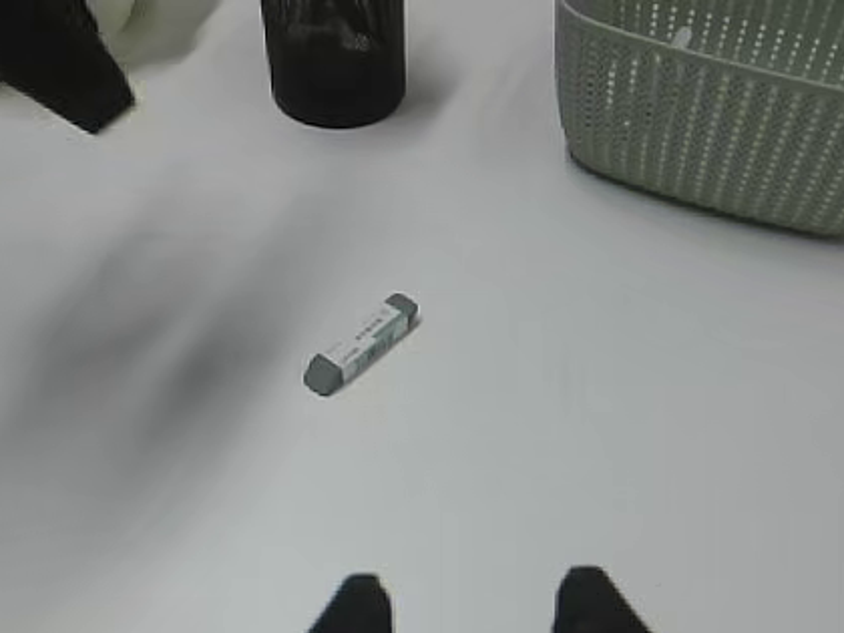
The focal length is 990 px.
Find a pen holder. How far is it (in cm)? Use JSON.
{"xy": [334, 51], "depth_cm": 51.9}
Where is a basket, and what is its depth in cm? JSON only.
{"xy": [776, 111], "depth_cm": 46.5}
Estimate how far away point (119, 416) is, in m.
0.416
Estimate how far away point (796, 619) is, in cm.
37.9
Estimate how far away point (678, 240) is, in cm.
51.1
